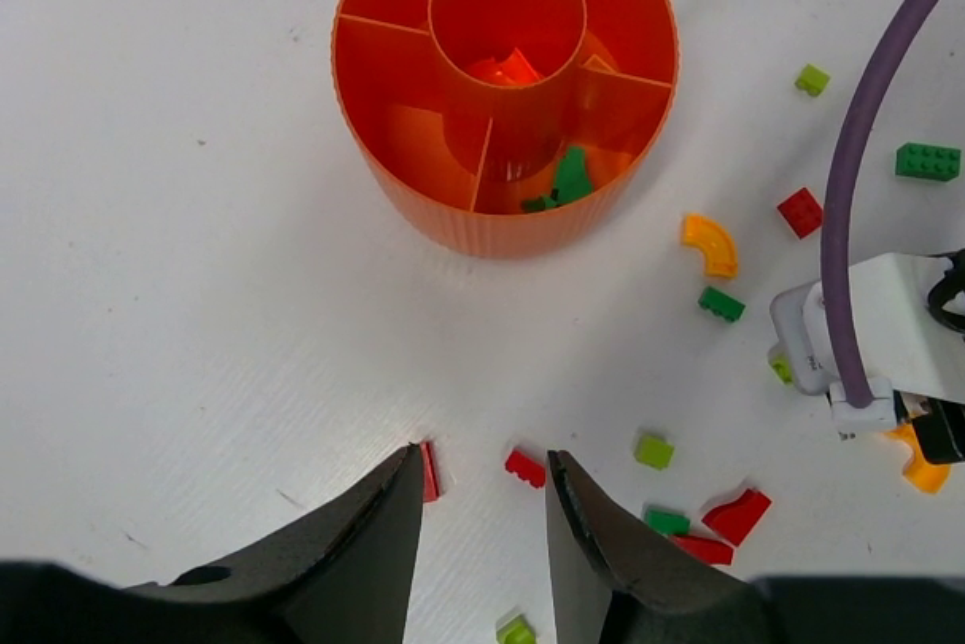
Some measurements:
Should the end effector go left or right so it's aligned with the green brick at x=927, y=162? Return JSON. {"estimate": "right"}
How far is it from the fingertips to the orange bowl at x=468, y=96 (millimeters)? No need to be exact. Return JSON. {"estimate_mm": 168}
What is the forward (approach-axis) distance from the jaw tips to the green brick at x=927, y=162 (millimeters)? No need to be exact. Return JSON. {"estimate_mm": 244}
